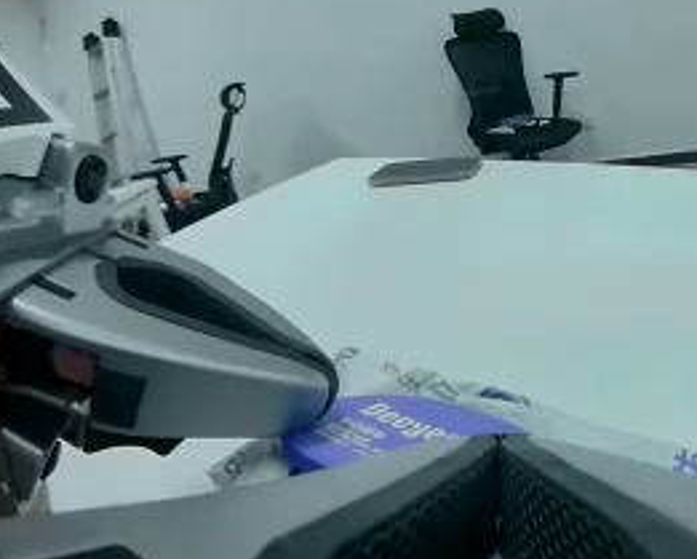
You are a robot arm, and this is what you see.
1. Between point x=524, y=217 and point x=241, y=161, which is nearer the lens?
The nearer one is point x=524, y=217.
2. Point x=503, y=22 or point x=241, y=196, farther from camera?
Point x=241, y=196 is further.
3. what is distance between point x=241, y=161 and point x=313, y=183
2.64 meters
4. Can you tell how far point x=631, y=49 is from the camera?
1.73 meters.
